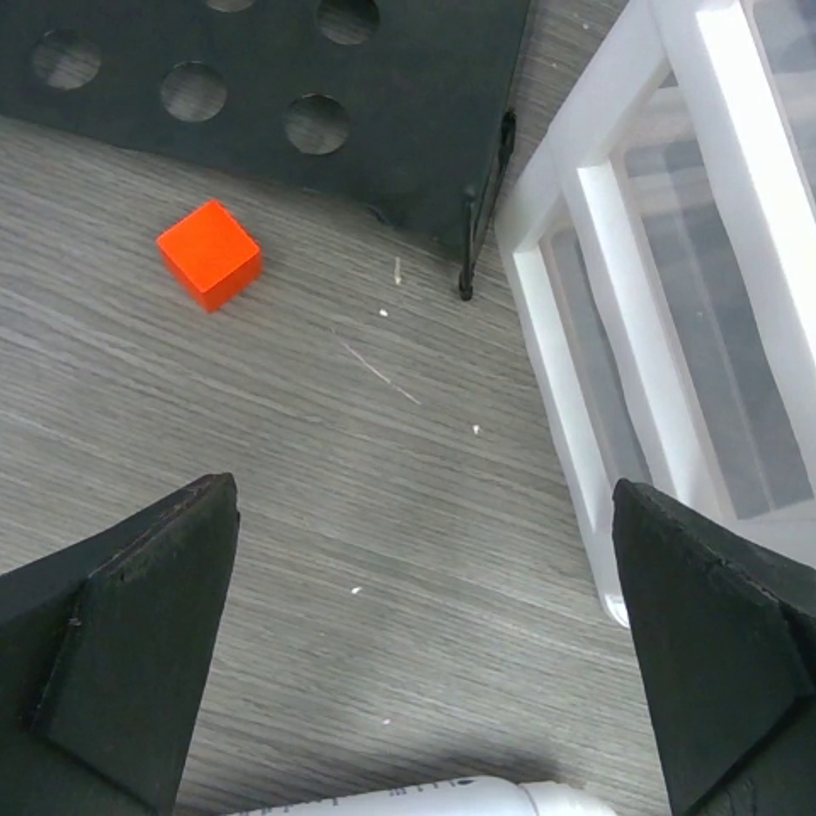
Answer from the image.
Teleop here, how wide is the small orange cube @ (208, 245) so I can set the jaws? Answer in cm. 2.7cm.
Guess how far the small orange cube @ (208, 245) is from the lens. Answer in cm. 24.4cm.
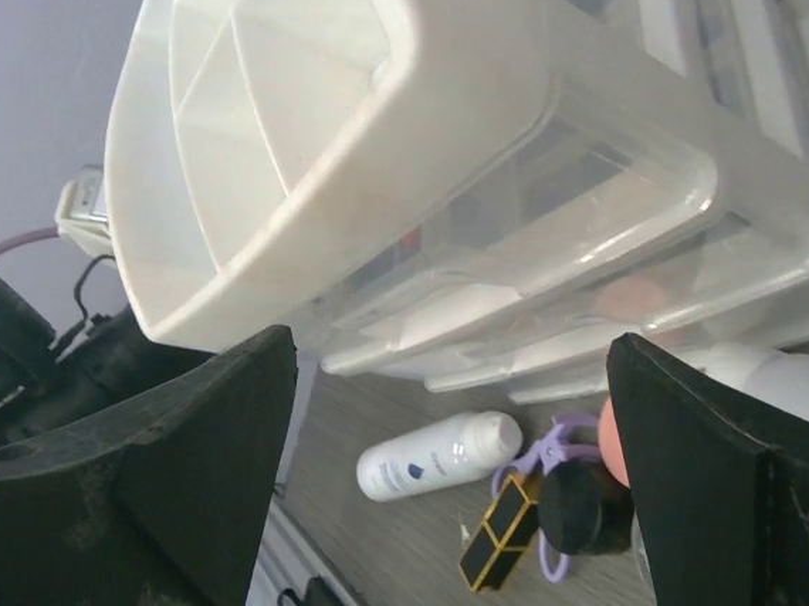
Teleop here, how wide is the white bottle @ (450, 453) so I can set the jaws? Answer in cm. 4.1cm.
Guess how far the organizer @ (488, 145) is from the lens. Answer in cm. 14.1cm.
